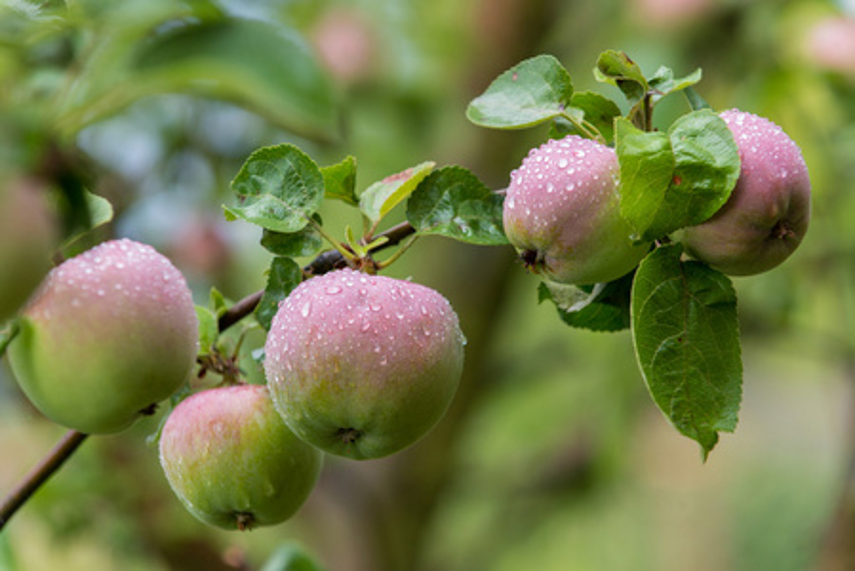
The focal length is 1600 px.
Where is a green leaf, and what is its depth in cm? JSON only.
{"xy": [206, 71], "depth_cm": 60.2}
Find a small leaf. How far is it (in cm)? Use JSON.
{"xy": [688, 343], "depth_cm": 53.9}
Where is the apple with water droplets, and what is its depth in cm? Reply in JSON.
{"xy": [362, 362], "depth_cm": 51.9}
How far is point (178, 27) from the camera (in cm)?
62.8
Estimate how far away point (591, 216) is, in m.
0.526
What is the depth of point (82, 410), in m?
0.536
